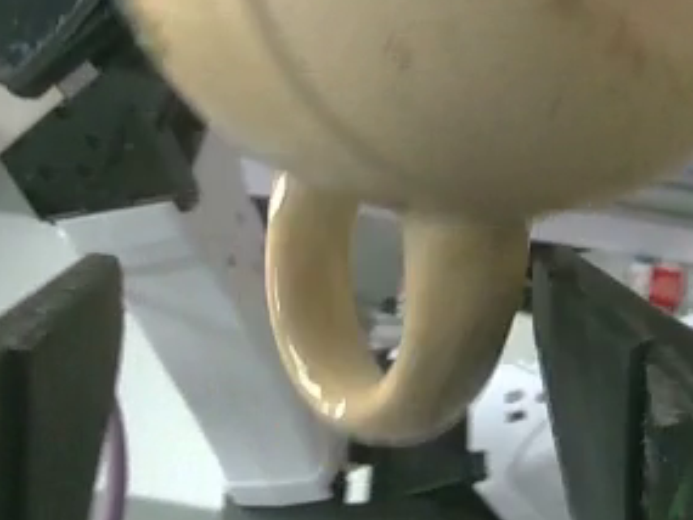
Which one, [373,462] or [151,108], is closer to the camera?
[151,108]

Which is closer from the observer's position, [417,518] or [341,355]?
[341,355]

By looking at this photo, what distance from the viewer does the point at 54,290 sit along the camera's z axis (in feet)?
0.401

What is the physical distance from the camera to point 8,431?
9.7 centimetres

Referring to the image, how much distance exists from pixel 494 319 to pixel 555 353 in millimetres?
13

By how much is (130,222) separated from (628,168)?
24.8cm

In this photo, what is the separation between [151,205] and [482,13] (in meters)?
0.246

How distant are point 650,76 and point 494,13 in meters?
0.020

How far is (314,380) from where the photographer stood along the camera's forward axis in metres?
0.146

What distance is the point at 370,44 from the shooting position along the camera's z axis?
0.311ft

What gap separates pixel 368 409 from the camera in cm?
14.2

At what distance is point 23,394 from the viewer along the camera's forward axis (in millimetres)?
101

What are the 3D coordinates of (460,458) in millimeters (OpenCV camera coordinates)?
(49, 84, 419)

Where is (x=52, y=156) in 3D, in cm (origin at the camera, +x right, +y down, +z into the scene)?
(-9.5, -3.4, 30.6)

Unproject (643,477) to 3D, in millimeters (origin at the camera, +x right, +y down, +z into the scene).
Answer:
(30, 22, 98)

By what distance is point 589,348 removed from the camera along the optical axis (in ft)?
0.385

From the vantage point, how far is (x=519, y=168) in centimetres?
10.4

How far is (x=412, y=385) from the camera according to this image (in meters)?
0.135

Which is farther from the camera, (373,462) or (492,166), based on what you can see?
(373,462)

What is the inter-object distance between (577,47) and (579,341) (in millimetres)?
43

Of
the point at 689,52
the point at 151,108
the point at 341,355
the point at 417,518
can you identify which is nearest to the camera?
the point at 689,52

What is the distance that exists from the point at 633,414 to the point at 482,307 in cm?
2.9

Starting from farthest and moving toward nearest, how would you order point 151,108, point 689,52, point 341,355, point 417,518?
point 417,518 > point 151,108 > point 341,355 > point 689,52
